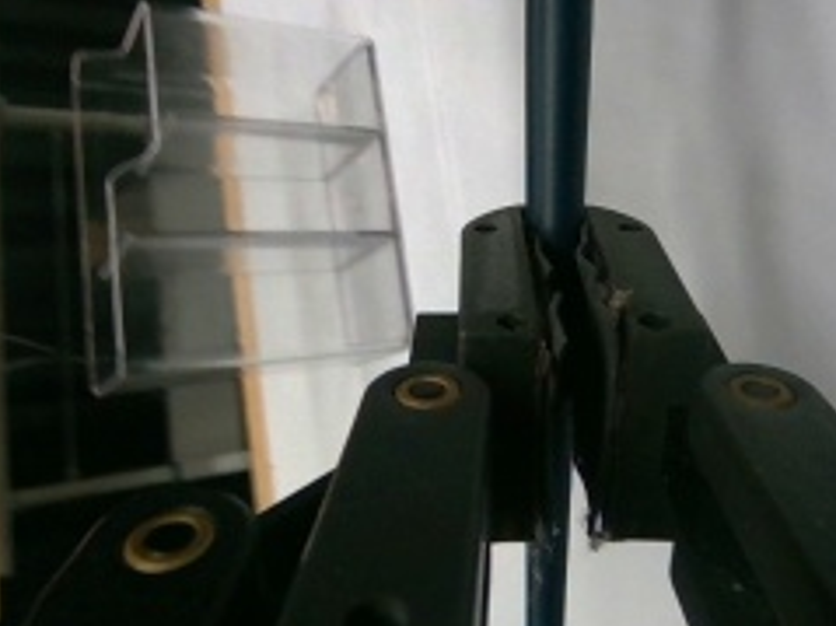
What does the organiser measure across?
Answer: 11.7 cm
